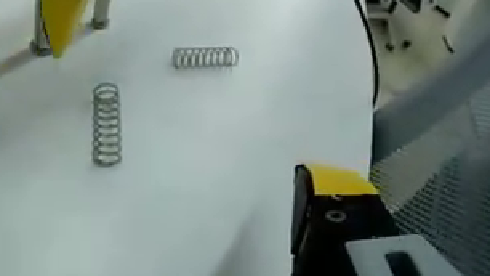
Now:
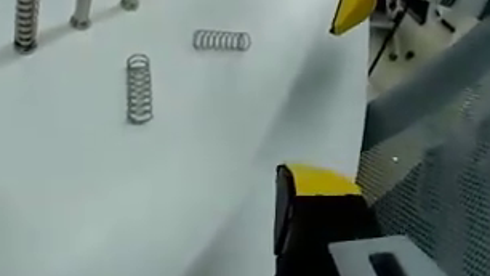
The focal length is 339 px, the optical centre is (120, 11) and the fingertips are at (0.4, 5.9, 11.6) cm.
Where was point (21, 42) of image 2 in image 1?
out of view
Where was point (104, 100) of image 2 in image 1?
[67, 140]
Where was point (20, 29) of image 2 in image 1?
out of view
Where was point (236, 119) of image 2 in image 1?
[224, 150]
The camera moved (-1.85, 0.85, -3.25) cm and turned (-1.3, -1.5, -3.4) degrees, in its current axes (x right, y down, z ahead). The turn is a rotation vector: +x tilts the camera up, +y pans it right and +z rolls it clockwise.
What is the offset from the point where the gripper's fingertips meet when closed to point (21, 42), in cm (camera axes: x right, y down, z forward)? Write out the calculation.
Match in image 1: out of view, so can't triangulate
Depth: about 22.7 cm
Right of the camera: about -6.8 cm
Down from the camera: about 2.2 cm
From the fingertips = (right, down, depth) - fingertips = (-6.8, 2.2, 22.7) - (0.4, 5.9, 11.6) = (-7.2, -3.7, 11.1) cm
Between the fingers? no
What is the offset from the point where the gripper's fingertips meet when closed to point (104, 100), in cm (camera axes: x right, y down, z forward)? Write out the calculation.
Match in image 1: (67, 140)
Lens distortion: too large to triangulate
Depth: about 21.4 cm
Right of the camera = (x - centre x) * depth / focal length = (104 - 120) * 21.4 / 339 = -1.0 cm
Down from the camera = (y - centre y) * depth / focal length = (100 - 11) * 21.4 / 339 = 5.6 cm
From the fingertips = (right, down, depth) - fingertips = (-1.0, 5.6, 21.4) - (0.4, 5.9, 11.6) = (-1.4, -0.3, 9.8) cm
Between the fingers? no
